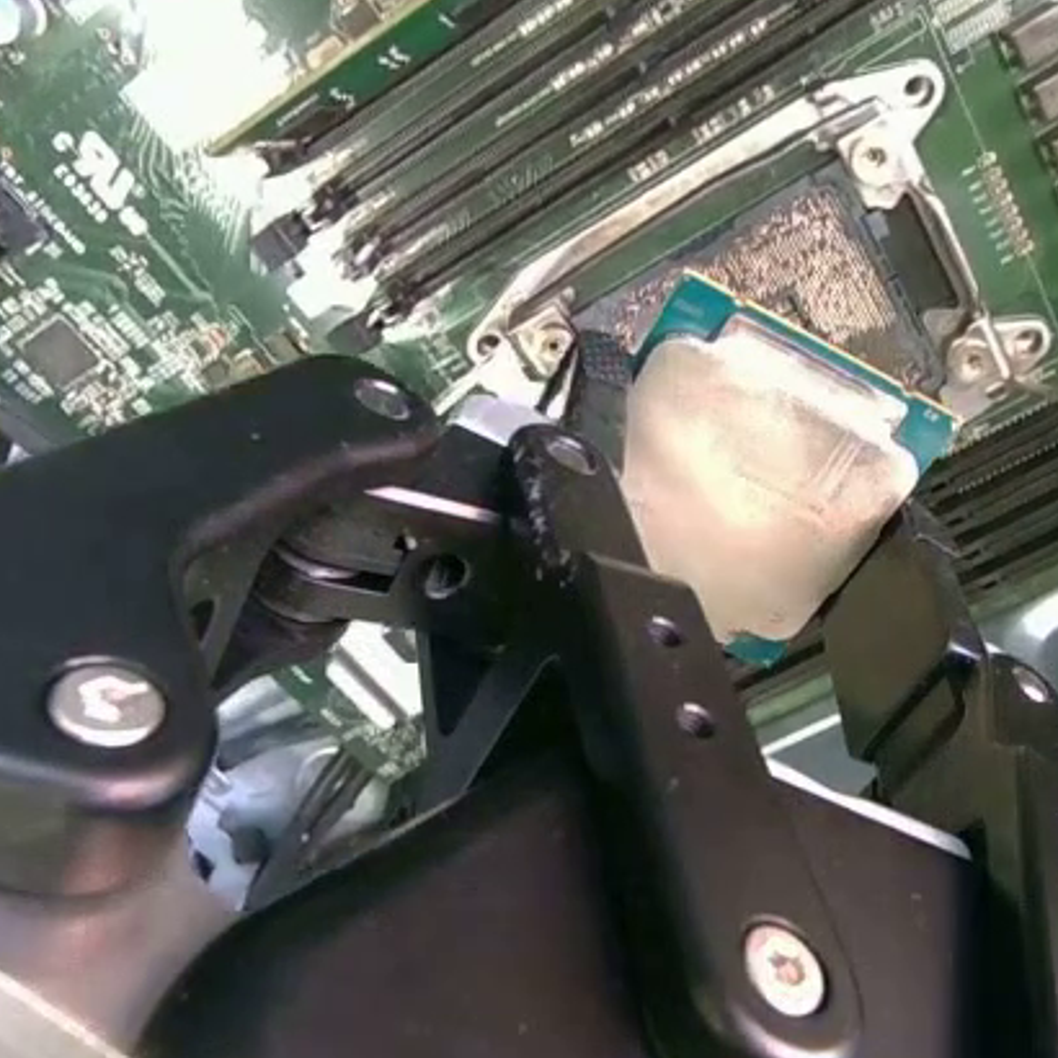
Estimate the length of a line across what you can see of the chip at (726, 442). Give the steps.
Real size ≈ 4.1 cm
Edges: (633, 368), (864, 551)
Size in pixels = √((864 − 633)² + (551 − 368)²) = 295 px
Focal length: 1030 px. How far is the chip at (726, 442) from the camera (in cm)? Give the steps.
Distance = focal length × real size ÷ size in pixels = 1030 × 4.1 ÷ 295 = 14.3 cm
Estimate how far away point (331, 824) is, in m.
0.289
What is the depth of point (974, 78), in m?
0.183
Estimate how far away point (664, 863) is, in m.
0.065
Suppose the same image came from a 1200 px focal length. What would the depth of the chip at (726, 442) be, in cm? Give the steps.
Distance = focal length × real size ÷ size in pixels = 1200 × 4.1 ÷ 295 = 16.7 cm
